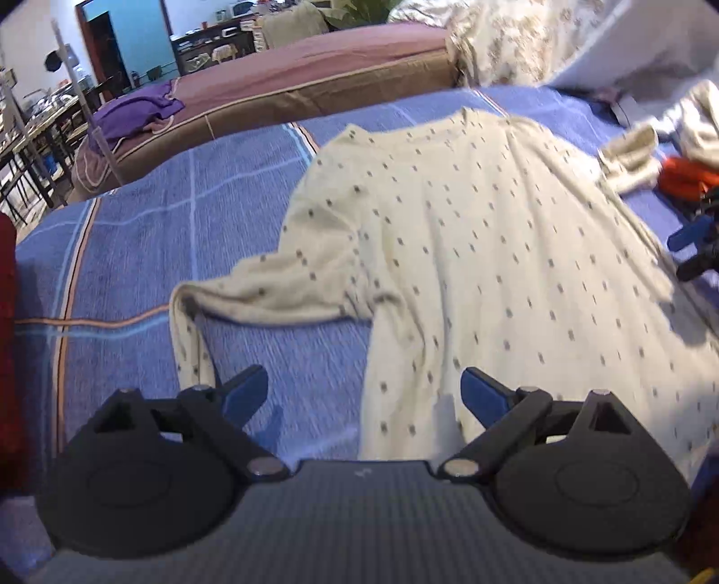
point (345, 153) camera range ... 13.1 inches
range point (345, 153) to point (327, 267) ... 6.2 inches
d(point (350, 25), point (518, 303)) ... 89.1 inches
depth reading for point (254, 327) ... 9.1 inches
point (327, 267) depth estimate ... 9.6 inches
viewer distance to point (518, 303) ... 8.5 inches
